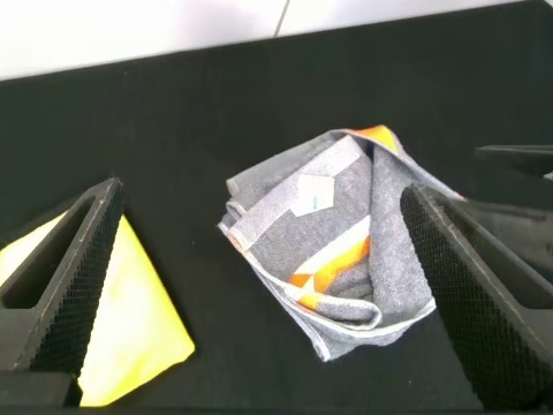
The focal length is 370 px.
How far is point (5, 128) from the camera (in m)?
0.357
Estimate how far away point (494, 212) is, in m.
0.221
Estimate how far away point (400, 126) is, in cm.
43.0
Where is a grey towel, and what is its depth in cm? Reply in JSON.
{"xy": [312, 224], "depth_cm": 32.8}
